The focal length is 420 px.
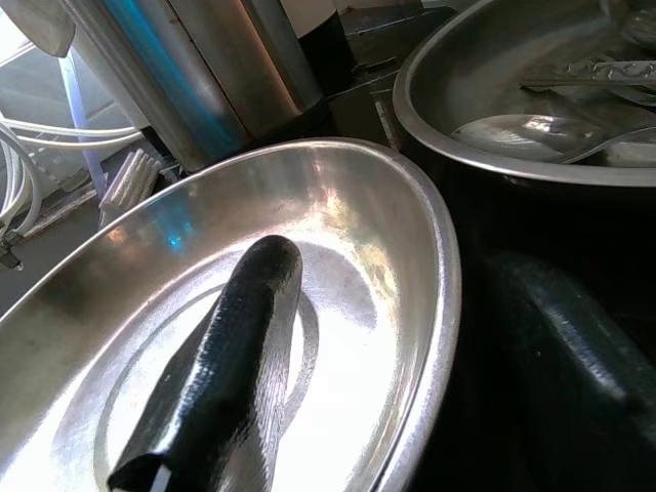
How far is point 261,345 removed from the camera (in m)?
0.063

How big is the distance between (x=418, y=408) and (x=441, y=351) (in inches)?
0.42

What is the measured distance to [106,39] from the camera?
0.232 m

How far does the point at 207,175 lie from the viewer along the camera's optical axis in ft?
0.638

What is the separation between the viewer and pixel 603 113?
0.459 feet

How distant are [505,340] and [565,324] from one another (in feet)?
0.039

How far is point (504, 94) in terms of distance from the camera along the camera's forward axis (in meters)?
0.174

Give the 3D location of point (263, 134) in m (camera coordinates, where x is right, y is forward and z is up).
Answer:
(-0.042, 0.273, 0.070)

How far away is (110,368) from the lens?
17.5 cm

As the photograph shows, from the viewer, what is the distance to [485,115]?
16.9cm

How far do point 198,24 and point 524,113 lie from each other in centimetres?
18.1

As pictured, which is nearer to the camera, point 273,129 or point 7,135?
point 273,129

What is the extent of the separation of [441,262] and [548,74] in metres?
0.130

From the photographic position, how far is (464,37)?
0.618 ft

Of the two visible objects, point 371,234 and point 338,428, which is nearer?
point 338,428

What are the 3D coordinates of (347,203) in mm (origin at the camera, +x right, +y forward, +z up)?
(8, 148, 13)

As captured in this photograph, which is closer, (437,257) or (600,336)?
(600,336)

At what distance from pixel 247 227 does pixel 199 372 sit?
13.5cm

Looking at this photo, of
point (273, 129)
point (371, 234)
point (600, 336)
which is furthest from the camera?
point (273, 129)

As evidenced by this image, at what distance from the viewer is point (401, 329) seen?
11.2 cm

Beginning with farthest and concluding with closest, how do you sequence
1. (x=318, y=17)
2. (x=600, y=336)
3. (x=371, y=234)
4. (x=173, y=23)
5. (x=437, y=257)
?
(x=318, y=17)
(x=173, y=23)
(x=371, y=234)
(x=437, y=257)
(x=600, y=336)

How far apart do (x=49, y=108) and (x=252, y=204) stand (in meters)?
0.410

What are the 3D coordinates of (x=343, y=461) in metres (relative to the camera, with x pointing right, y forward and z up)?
(0.004, 0.098, -0.054)
